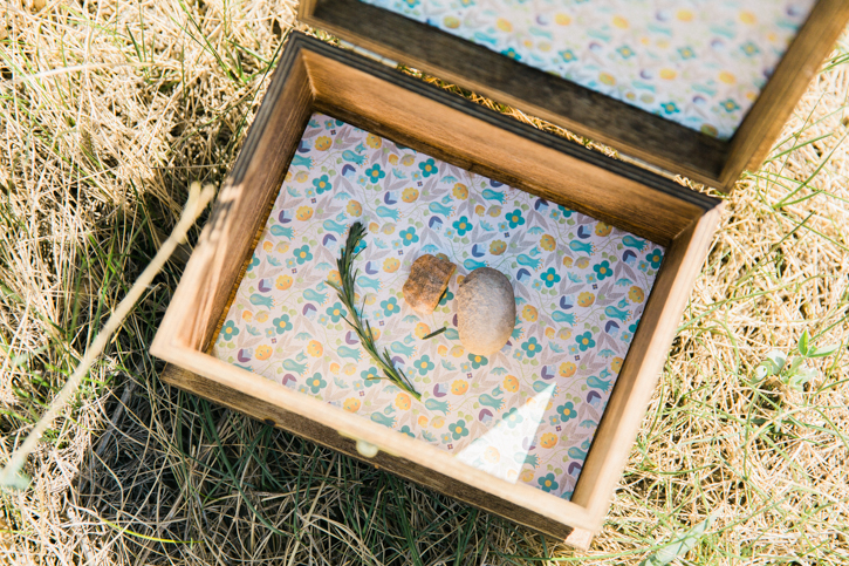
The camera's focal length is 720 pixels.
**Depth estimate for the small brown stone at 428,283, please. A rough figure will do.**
around 37 centimeters

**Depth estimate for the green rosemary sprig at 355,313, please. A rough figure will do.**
around 38 centimeters

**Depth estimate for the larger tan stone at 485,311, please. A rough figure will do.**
around 37 centimeters

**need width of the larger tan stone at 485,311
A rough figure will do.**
around 3 centimeters

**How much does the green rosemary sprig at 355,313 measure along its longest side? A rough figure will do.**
around 9 centimeters

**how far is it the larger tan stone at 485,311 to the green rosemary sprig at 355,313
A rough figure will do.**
around 7 centimeters

